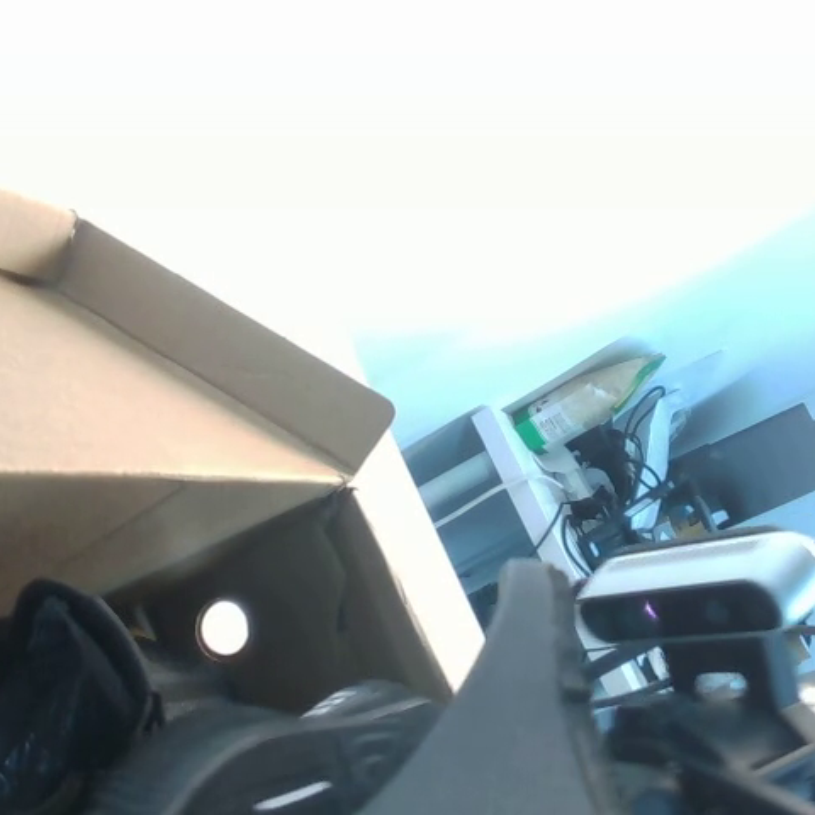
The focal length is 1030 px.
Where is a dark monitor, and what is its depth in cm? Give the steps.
Position in the image: (773, 462)
Endpoints: (737, 434), (770, 509)
Size in the image = √((770 − 737)² + (509 − 434)²) = 82 px
True size ≈ 17.1 cm
Depth = focal length × true size ÷ size in the image = 1030 × 17.1 ÷ 82 = 214.8 cm
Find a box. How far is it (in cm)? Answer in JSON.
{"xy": [124, 442], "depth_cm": 35.2}
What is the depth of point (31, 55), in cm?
56.3
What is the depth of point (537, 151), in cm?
90.1
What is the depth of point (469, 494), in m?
1.44
